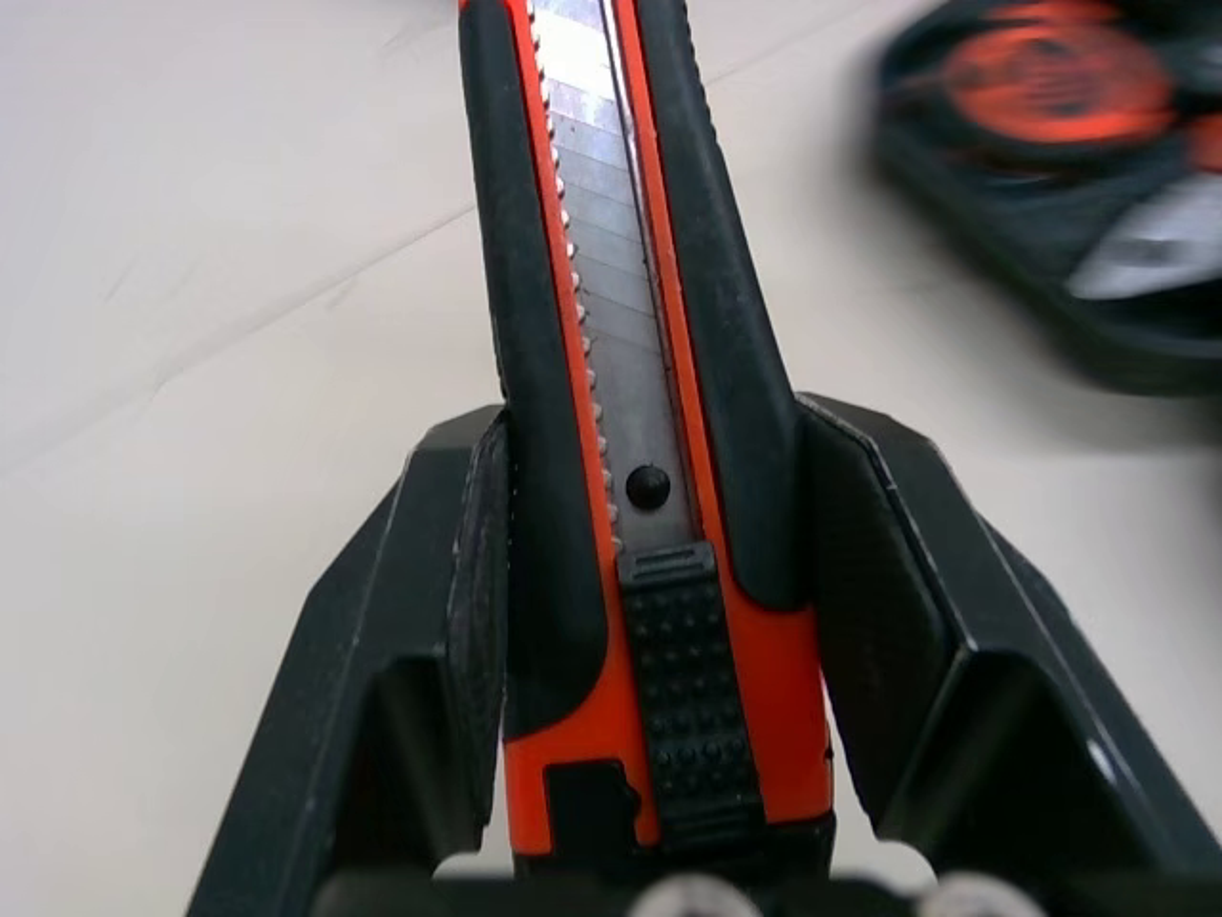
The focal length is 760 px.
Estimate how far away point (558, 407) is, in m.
0.088
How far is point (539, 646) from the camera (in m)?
0.081
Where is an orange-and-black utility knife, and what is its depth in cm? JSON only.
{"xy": [669, 726], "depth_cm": 7.9}
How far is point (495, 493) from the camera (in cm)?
8.1
